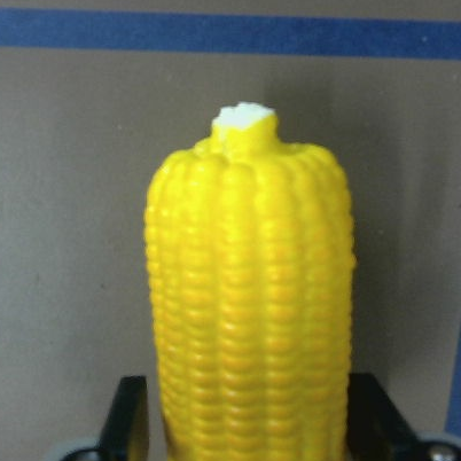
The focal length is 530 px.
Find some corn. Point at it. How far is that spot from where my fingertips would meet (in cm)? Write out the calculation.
Where the fingertips would meet: at (246, 403), depth: about 16.0 cm
Corn: at (248, 220), depth: about 10.7 cm
Forward = object depth - fingertip depth = 10.7 - 16.0 = -5.3 cm
Right of the fingertips: about -0.4 cm
Down from the fingertips: about -5.6 cm
Distance = sqrt(forward^2 + right^2 + down^2) = sqrt((-5.3)^2 + (-0.4)^2 + (-5.6)^2) = 7.7 cm
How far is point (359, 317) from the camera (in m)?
0.16
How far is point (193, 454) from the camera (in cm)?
12.4
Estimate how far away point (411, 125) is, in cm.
14.8
